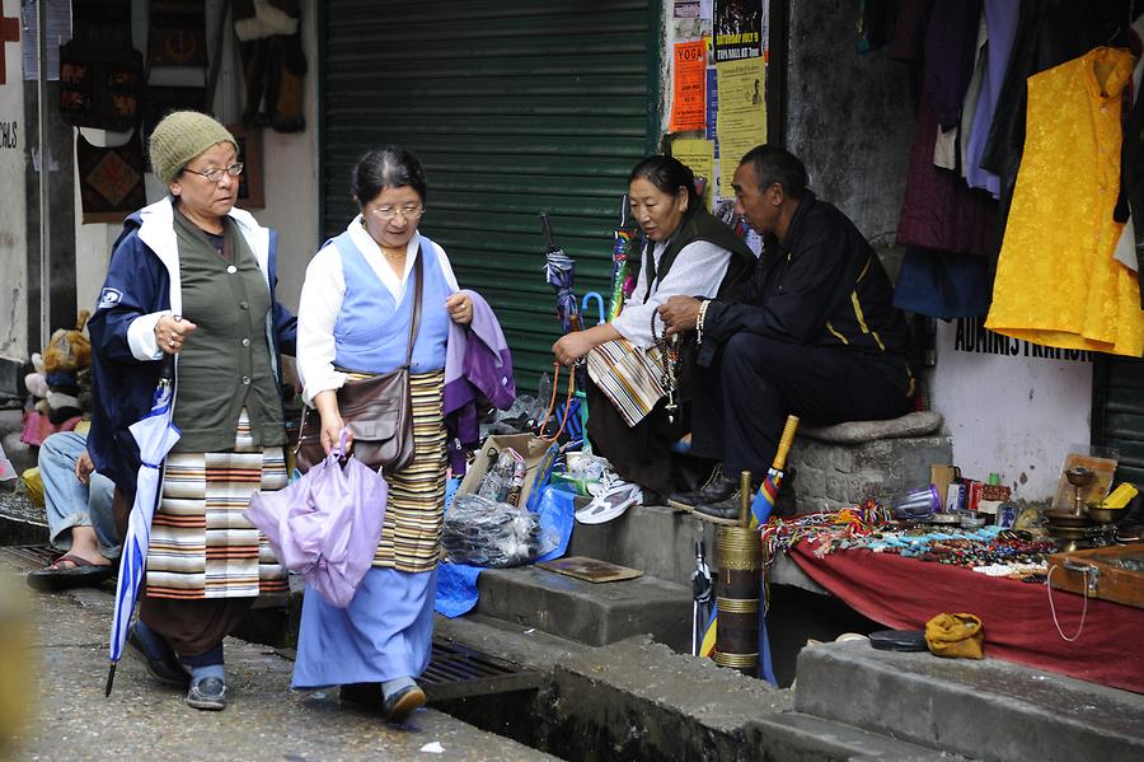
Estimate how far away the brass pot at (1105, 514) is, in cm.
555.5
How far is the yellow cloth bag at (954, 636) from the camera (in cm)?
492.6
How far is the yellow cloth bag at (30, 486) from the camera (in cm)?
862.5
